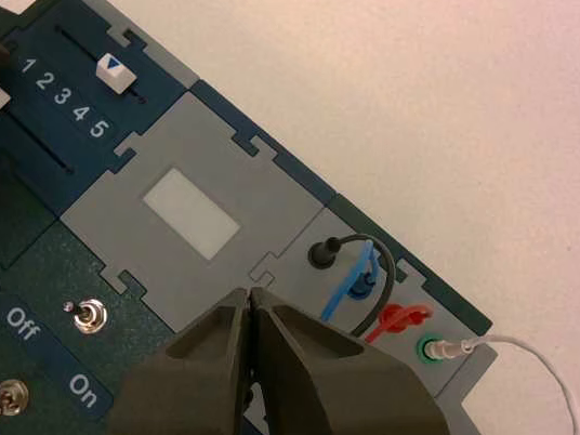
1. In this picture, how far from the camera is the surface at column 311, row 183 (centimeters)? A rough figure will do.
The camera is 25 cm from the surface at column 311, row 183.
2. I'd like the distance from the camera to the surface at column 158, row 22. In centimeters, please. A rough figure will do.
36 cm.
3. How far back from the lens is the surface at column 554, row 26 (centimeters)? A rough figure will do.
39 cm from the camera.
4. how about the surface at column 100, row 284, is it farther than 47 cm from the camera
nope
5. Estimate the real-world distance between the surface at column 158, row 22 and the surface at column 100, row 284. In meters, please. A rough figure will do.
I get 0.23 m.
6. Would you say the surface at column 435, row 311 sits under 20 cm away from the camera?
nope
